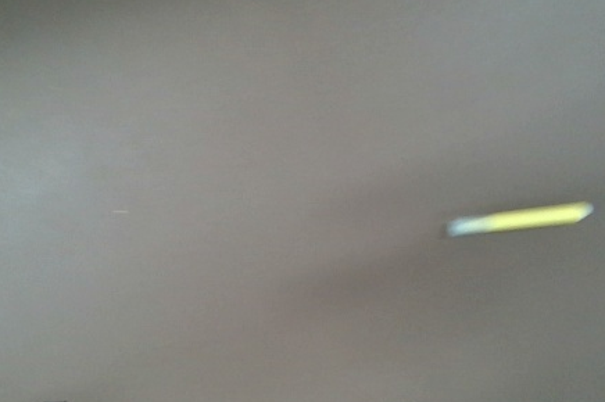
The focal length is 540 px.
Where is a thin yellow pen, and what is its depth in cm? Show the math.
Pixel: (521, 221)
Edge pixels: (445, 229), (593, 210)
Size in the image = sqrt((593 - 445)**2 + (229 - 210)**2) = 149 px
Real size ~ 14.7 cm
Distance from the camera = focal length * real size / size in the image = 540 * 14.7 / 149 = 53.3 cm
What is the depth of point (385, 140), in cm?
52.1
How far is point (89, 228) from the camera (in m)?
0.526
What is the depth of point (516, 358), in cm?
54.6
